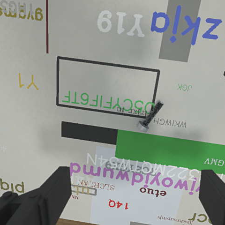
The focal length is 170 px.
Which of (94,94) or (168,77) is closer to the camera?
(168,77)

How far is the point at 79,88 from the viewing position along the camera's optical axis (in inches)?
8.64

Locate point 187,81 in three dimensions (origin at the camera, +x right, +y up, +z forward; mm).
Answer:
(88, 36, 197)

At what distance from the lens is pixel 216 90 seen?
19.4 centimetres

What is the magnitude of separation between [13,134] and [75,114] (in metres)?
0.096

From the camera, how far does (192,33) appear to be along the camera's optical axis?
0.182 meters

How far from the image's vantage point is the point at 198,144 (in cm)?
21.6

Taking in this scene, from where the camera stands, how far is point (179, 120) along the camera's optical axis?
21.1 centimetres

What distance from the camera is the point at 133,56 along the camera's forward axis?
0.198 meters

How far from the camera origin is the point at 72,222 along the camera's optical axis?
58.23 inches

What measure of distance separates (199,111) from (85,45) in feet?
0.514

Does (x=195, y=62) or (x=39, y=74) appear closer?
(x=195, y=62)

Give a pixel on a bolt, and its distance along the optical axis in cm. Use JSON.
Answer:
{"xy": [149, 117], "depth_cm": 20.6}

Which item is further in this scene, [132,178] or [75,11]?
[132,178]

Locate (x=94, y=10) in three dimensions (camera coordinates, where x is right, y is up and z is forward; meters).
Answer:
(-0.020, 0.111, 0.191)

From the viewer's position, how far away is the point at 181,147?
221mm

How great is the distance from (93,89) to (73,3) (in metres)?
0.095

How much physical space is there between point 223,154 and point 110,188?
162 mm
